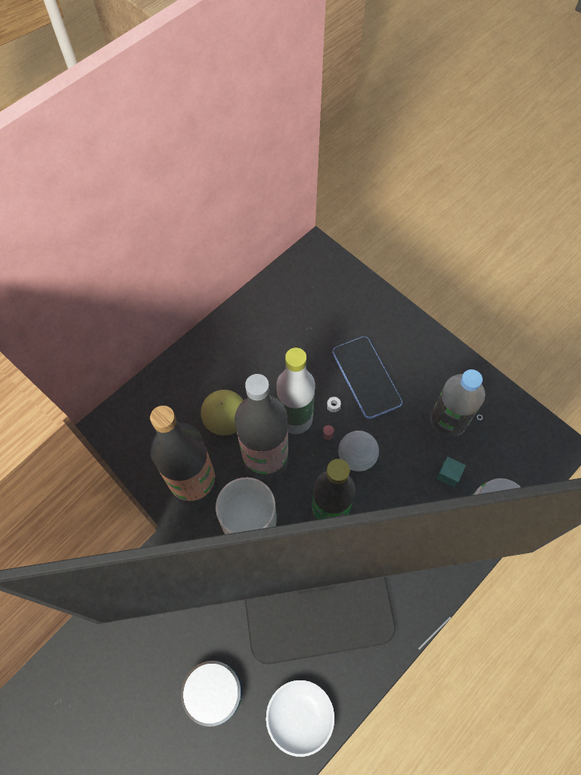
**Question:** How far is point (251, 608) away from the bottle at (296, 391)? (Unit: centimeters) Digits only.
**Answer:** 33.7

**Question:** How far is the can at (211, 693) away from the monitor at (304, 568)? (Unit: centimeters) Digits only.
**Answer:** 32.5

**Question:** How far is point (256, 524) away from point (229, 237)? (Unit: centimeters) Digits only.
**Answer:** 48.4

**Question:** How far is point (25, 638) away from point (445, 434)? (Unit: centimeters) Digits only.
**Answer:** 71.7

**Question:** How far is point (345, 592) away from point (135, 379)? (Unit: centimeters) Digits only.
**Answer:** 51.6

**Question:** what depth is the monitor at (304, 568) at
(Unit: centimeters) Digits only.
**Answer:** 74.6

